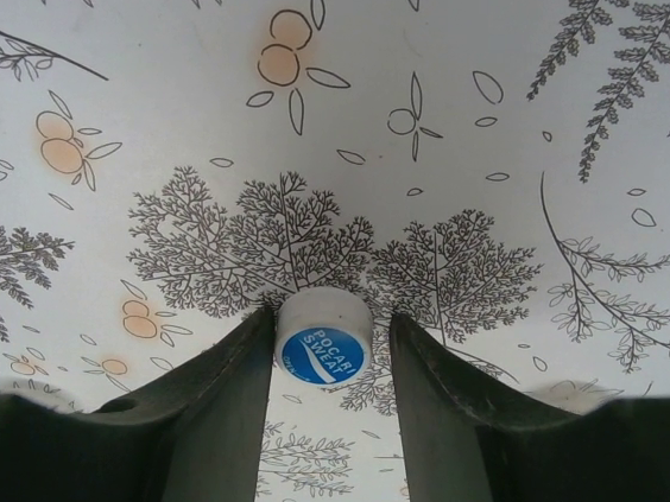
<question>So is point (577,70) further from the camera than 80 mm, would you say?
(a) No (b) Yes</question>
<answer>b</answer>
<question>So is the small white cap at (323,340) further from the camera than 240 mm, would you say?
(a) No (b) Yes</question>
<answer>a</answer>
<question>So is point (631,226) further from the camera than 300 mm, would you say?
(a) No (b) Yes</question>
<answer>a</answer>
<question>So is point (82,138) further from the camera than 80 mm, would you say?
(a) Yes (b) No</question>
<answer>a</answer>
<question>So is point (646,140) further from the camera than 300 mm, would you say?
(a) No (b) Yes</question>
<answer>a</answer>
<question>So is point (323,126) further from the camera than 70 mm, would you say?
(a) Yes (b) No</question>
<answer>a</answer>
